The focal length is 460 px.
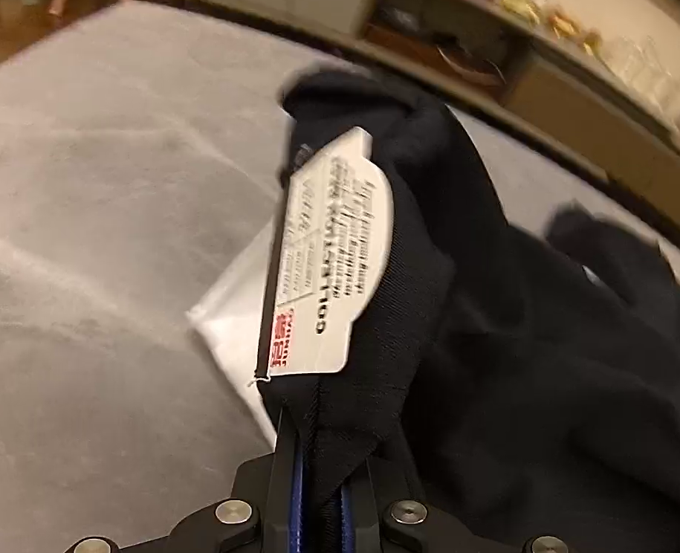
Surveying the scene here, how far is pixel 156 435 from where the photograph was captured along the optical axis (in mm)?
185

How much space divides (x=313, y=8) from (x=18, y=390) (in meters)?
1.411

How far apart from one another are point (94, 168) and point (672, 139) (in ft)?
5.548

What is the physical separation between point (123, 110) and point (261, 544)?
0.336 m

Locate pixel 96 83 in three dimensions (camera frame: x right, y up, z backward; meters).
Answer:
(-0.200, 0.165, -0.323)

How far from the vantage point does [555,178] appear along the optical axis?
1.536ft

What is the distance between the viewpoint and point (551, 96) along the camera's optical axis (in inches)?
49.22

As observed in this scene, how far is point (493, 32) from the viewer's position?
4.511 ft

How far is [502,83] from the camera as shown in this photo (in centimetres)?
136.8

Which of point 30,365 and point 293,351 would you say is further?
point 30,365

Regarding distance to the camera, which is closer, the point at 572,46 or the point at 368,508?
the point at 368,508

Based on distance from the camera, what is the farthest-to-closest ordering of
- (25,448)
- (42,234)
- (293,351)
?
(42,234)
(25,448)
(293,351)

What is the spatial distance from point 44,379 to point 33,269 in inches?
2.61

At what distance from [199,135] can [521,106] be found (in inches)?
49.86

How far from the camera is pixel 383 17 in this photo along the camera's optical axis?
4.459 ft

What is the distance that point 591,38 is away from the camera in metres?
1.367

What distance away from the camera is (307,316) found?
0.101 meters

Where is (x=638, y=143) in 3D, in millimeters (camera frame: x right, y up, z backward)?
(987, 450, -1248)

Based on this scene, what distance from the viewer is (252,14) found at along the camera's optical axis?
1.321m

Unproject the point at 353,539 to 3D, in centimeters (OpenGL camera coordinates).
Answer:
(0.3, -4.4, -6.9)

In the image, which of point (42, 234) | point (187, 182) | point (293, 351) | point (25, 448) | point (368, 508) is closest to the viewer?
point (368, 508)

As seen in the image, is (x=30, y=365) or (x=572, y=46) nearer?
(x=30, y=365)
